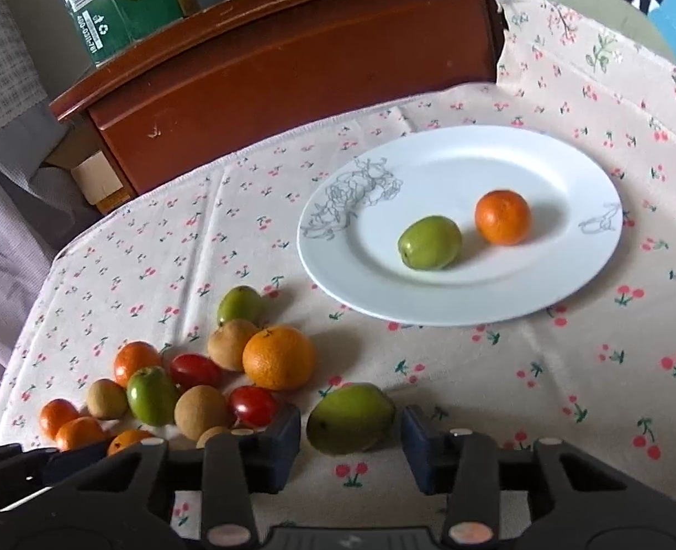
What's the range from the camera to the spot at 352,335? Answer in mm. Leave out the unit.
207

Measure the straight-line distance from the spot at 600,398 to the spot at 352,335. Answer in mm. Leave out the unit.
124

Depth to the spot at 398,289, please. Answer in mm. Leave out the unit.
209

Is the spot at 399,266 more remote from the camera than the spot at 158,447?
Yes

